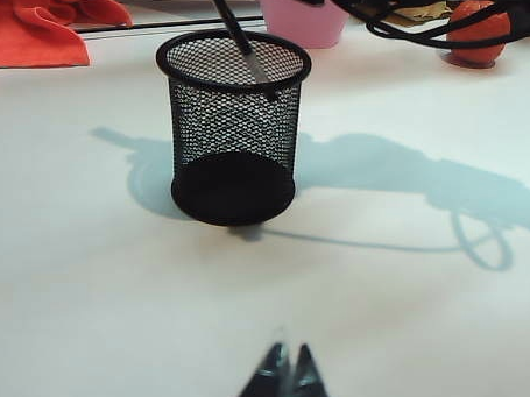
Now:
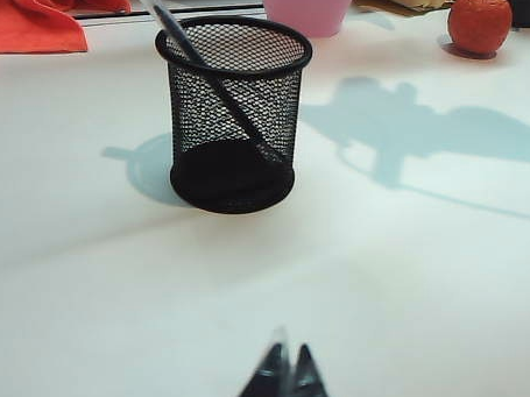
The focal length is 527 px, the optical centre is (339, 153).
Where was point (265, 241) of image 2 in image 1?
[265, 252]
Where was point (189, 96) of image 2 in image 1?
[189, 109]
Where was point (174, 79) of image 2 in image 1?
[174, 93]
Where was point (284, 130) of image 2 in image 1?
[284, 138]
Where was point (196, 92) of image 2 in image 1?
[196, 105]
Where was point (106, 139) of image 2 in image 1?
[107, 151]
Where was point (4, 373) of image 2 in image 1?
[5, 386]
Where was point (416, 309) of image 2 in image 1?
[417, 319]
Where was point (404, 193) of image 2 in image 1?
[404, 203]
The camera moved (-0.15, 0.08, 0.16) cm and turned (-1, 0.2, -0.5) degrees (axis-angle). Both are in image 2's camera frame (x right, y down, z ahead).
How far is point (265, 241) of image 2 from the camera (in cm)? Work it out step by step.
Same point in image 1: (265, 252)
Lens distortion: small
Without the rotation = (265, 252) rotated by (1, -0.2, 0.5) degrees = (263, 242)
Shift in x = 263 - 265 = -2 px, too small to triangulate
Depth ~ 31.7 cm
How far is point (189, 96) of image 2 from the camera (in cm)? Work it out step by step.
Same point in image 1: (189, 109)
Lens distortion: small
Without the rotation = (189, 109) rotated by (1, -0.2, 0.5) degrees = (187, 98)
Shift in x = 187 - 189 = -2 px, too small to triangulate
Depth ~ 30.0 cm
